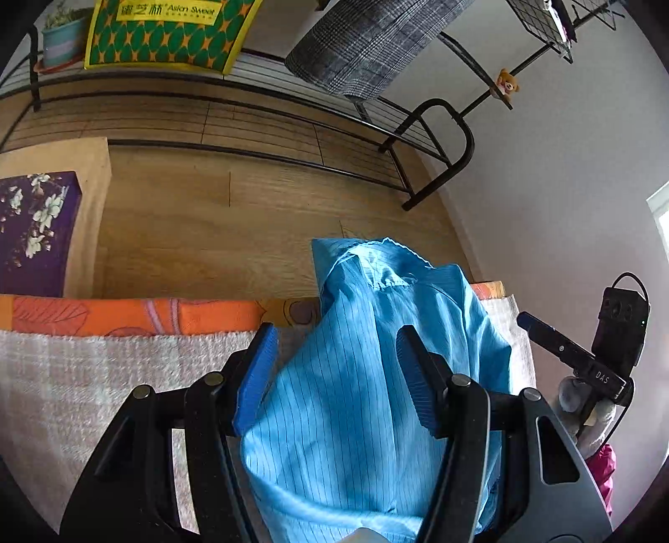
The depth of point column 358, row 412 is 14.1 centimetres.
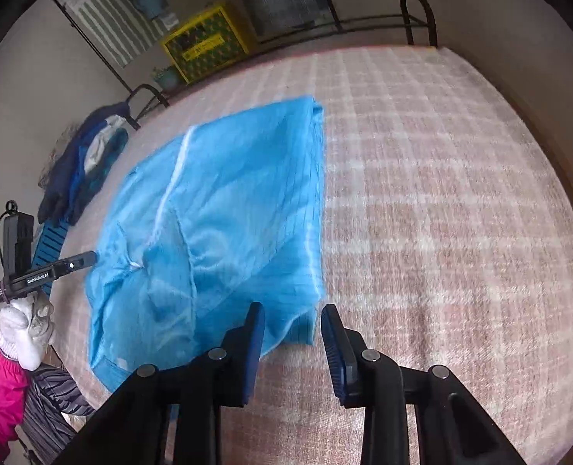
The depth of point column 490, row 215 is 13.4 centimetres.
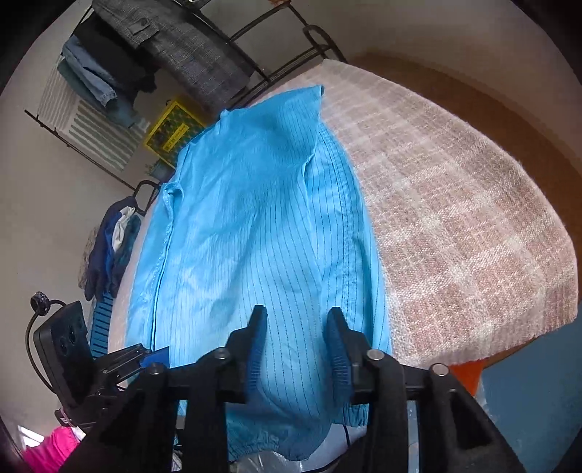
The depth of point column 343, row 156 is 18.4 centimetres.
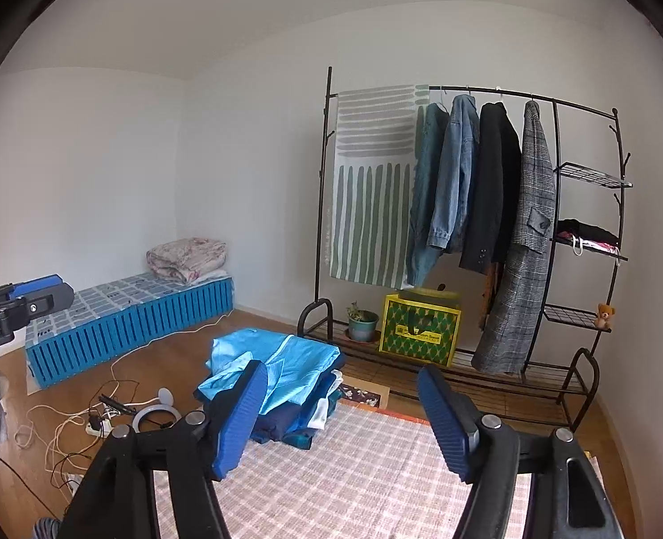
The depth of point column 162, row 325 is 168.6 centimetres.
